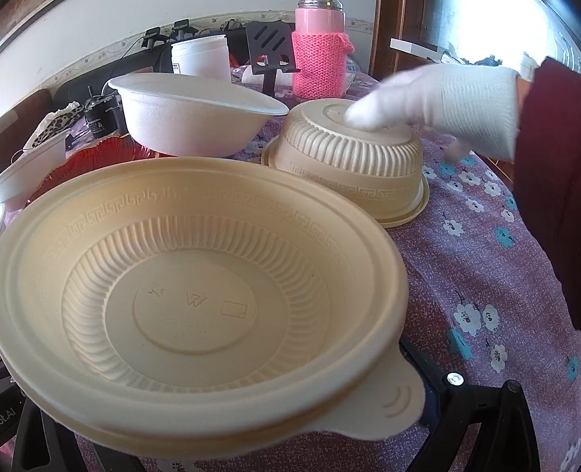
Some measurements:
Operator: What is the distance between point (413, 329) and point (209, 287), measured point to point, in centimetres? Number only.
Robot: 10.7
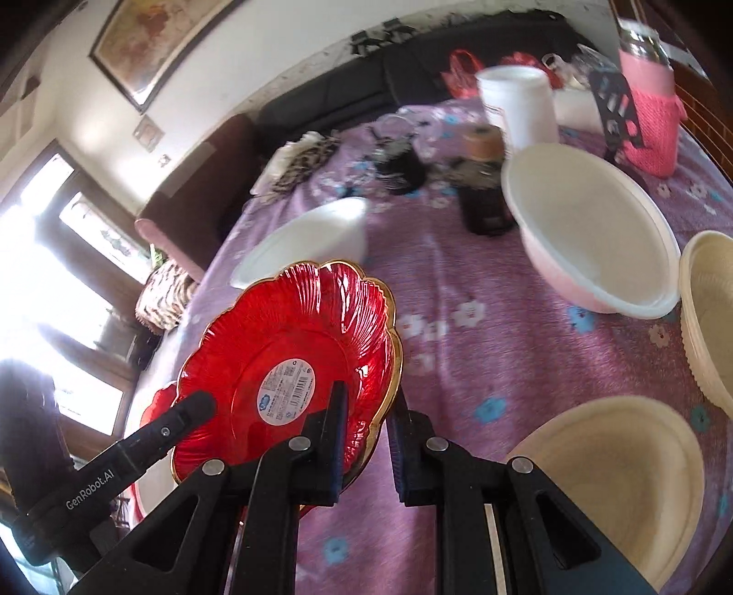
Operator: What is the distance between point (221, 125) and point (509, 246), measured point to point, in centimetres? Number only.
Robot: 183.8
